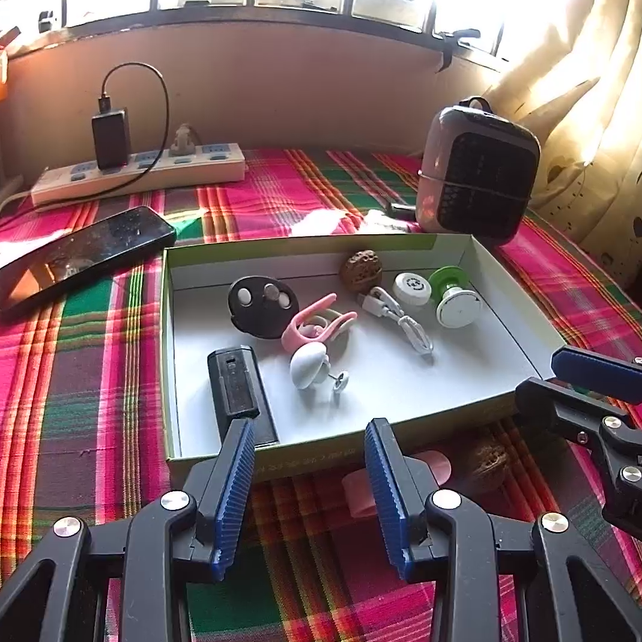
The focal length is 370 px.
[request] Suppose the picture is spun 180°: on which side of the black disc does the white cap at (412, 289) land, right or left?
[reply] left
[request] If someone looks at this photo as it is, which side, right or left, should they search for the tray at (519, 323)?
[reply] right
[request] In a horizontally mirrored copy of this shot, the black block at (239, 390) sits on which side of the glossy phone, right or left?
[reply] left
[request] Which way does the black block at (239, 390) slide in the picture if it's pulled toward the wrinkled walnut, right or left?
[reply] right
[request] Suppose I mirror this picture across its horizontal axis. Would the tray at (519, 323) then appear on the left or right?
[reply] right
